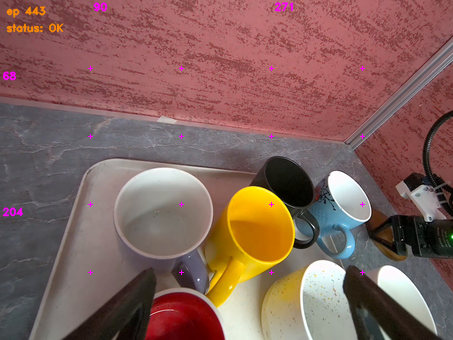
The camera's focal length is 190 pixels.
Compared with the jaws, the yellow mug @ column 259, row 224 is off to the right.
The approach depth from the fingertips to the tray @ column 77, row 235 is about 9.6 cm.
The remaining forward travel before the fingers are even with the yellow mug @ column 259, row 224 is 13.4 cm.
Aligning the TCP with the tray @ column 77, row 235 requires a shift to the left.
